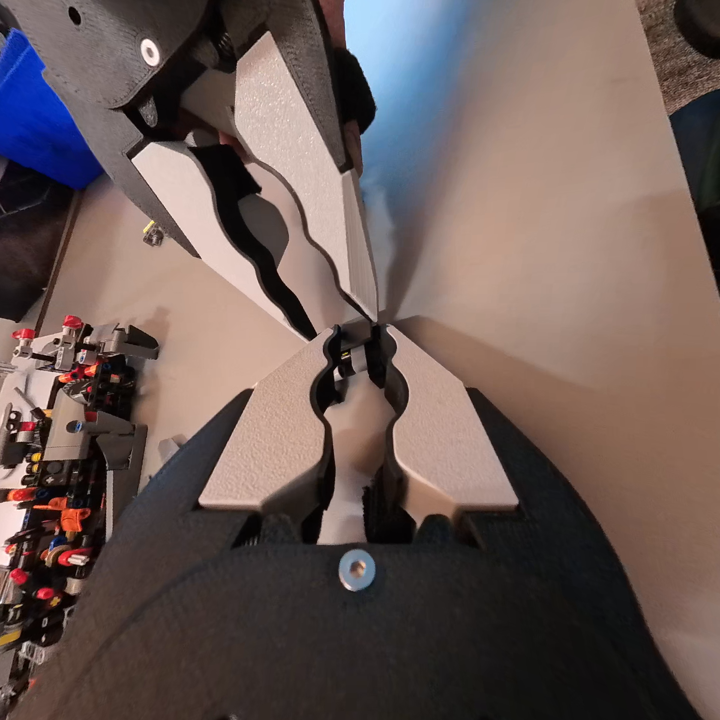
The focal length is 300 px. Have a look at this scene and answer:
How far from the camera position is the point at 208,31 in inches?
3.52

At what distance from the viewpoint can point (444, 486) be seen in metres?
0.07

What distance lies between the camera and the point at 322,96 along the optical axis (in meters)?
0.09

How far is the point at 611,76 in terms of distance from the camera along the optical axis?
13.8 cm

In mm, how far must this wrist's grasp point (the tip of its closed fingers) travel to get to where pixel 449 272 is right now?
53

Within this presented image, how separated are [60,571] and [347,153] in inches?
11.65

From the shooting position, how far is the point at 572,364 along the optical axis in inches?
4.63

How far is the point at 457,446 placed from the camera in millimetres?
75

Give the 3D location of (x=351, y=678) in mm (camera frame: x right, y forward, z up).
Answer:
(-1, 39, -41)

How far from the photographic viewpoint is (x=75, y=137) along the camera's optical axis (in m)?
0.36

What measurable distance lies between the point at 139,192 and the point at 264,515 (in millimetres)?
134

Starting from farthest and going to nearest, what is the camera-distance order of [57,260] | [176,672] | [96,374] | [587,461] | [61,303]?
[57,260] > [61,303] > [96,374] > [587,461] > [176,672]

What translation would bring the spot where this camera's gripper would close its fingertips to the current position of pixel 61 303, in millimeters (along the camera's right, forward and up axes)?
(-358, 211, 52)

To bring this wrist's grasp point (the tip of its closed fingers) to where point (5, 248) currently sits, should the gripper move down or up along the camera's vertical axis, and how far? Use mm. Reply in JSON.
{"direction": "up", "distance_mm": 121}

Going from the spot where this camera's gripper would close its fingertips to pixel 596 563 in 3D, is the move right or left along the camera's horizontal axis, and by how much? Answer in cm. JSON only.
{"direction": "right", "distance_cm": 4.2}

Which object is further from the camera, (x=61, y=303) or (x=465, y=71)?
(x=61, y=303)

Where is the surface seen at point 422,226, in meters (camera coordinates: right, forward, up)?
(0.034, 0.163, 0.072)

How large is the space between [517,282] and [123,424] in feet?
0.86

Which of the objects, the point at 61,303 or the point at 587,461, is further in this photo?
the point at 61,303

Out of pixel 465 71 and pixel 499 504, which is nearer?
pixel 499 504

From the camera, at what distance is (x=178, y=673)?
39mm

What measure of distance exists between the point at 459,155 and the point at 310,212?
0.344 feet

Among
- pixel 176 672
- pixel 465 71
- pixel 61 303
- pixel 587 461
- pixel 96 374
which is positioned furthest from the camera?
pixel 61 303

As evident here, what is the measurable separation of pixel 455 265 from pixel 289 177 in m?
0.09

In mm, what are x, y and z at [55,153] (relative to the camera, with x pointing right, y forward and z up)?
(-378, 375, 256)

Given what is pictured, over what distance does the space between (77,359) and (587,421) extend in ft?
1.15

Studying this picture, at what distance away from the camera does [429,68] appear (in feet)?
0.62
